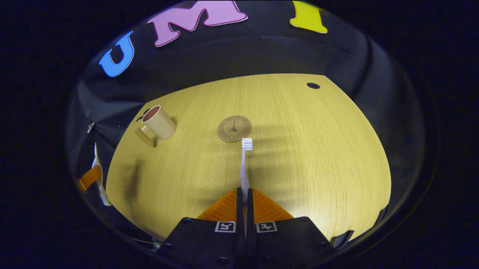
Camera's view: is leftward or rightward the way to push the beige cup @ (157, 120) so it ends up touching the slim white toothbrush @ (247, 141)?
rightward
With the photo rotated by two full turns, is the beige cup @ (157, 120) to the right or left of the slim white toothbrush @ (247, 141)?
left
